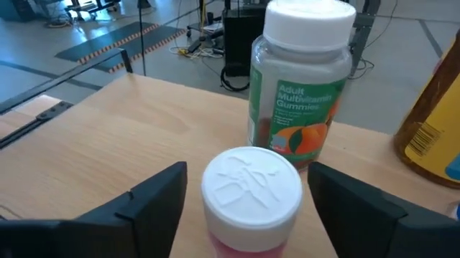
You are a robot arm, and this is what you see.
- end effector line-up move for the green-labelled white-capped bottle at pixel (306, 85) (mm; positive means right and down): (34, -33)
- gripper advance to level with the green-labelled white-capped bottle at pixel (306, 85) (mm): 37
- the pink-labelled bottle at pixel (250, 193) camera distance (mm): 86
